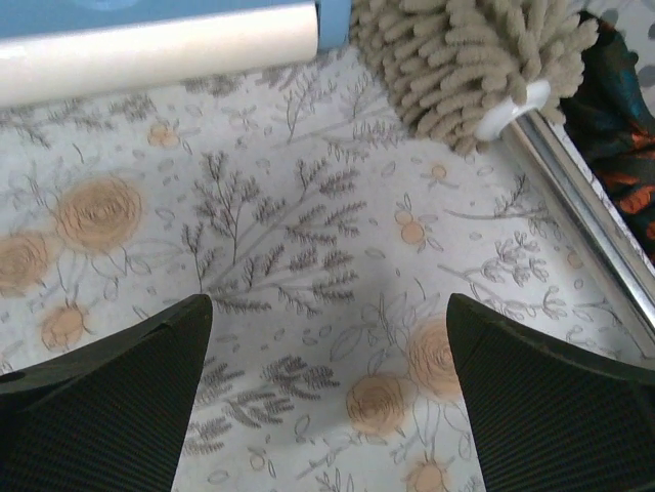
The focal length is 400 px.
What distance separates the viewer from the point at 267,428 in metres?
0.17

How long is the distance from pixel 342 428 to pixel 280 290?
0.07m

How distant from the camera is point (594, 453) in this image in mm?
66

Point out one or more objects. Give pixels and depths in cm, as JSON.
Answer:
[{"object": "mat", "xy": [322, 401], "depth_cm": 17.8}, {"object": "metal rail", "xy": [583, 195], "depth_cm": 19.6}]

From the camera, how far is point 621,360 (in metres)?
0.20

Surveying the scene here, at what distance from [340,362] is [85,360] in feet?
0.39

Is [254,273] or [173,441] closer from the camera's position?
[173,441]

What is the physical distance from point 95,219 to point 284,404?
0.414 ft

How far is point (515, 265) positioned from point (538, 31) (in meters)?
0.12

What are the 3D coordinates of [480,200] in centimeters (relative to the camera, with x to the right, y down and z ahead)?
(8.6, -2.9, 22.4)

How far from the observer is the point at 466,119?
20.4 cm

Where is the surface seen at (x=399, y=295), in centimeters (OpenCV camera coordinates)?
(3.5, 2.2, 19.9)

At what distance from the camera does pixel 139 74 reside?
0.20 metres

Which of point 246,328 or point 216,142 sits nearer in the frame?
point 246,328

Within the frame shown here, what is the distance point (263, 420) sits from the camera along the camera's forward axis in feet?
0.56

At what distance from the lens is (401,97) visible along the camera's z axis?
0.23m

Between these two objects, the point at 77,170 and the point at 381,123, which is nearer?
the point at 77,170

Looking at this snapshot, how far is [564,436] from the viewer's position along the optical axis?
2.92 inches
